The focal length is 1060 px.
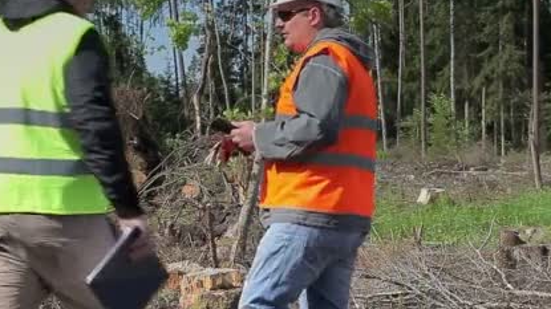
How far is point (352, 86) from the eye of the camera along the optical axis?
4.16 m

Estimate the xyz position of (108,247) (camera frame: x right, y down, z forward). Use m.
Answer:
(-0.60, 0.33, 3.77)

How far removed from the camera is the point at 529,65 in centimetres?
4855

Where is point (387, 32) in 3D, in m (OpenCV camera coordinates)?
(4.69, -5.14, 44.57)

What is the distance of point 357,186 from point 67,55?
1.27m

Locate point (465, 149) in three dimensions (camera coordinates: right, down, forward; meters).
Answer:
(6.18, -0.17, 34.36)

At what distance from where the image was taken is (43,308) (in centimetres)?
697

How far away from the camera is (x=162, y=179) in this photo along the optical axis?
385 inches

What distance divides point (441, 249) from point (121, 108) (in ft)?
17.1

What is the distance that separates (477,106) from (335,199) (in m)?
47.5

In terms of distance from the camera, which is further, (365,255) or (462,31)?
(462,31)

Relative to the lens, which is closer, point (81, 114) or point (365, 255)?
point (81, 114)

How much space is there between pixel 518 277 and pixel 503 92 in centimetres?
4150

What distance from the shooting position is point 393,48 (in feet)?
166

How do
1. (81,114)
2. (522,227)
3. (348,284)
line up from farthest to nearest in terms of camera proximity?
(522,227) > (348,284) > (81,114)

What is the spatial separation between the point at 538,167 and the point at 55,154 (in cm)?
1696

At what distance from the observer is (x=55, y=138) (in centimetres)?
366

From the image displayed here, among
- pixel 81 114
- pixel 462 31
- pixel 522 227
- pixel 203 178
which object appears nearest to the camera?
pixel 81 114

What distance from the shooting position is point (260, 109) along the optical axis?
31.8 feet

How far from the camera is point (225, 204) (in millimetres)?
9099

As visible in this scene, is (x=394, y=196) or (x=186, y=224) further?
(x=394, y=196)

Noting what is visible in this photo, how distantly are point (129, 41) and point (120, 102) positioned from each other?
103 ft

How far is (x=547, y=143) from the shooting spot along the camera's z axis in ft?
155
